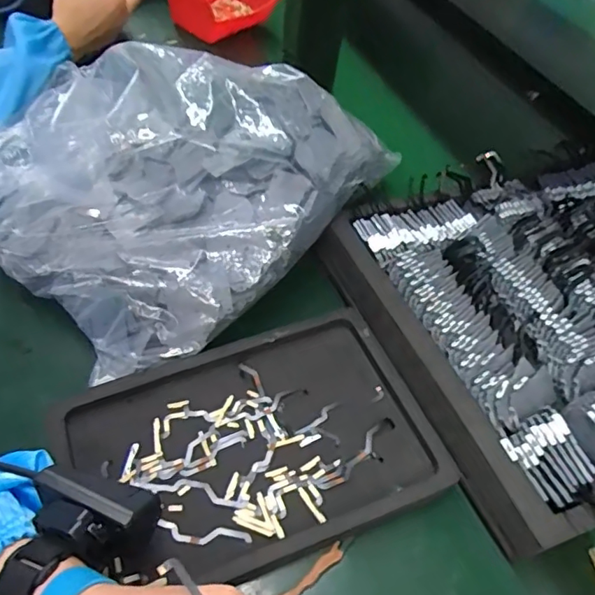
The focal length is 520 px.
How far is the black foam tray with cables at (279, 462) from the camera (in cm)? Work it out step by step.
Opposite edges: (117, 566), (430, 425)
Physical size: about 24.4 cm
Size in the image = sqrt((430 - 117)^2 + (566 - 425)^2) = 343 px
Distance = focal length * physical size / size in the image = 520 * 24.4 / 343 = 37.0 cm
